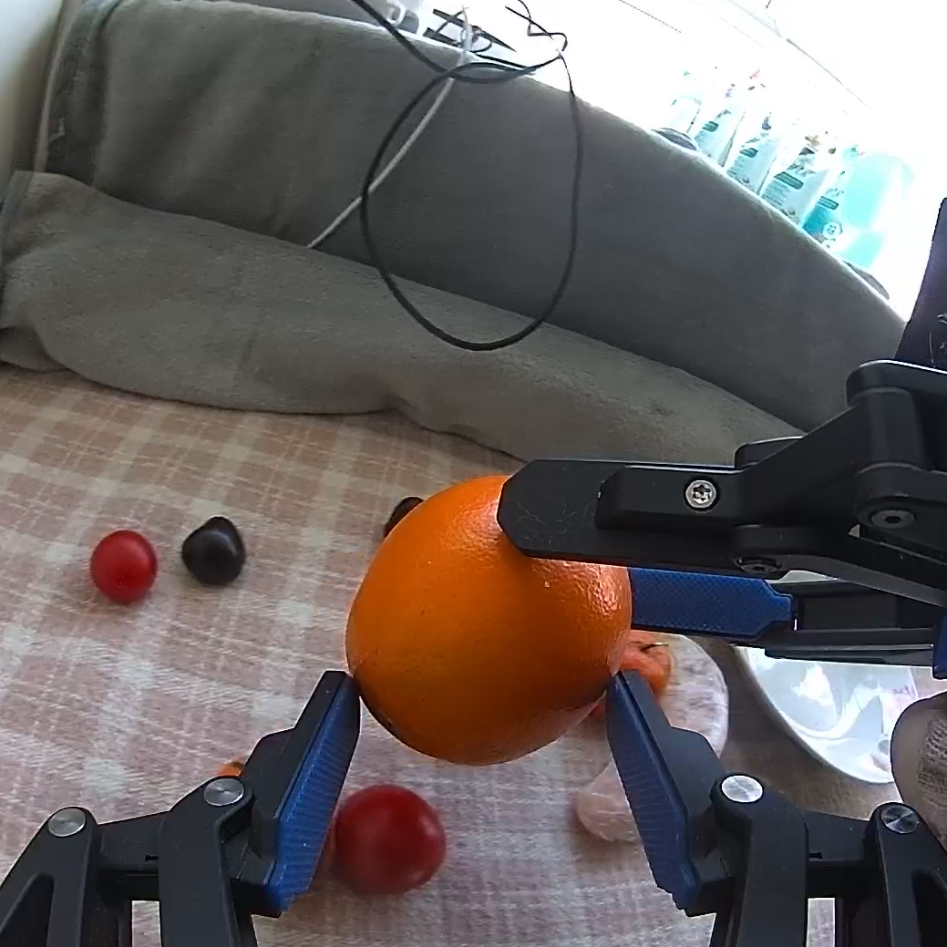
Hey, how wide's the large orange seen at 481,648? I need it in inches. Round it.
2 in.
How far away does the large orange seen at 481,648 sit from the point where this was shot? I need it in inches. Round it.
4 in.
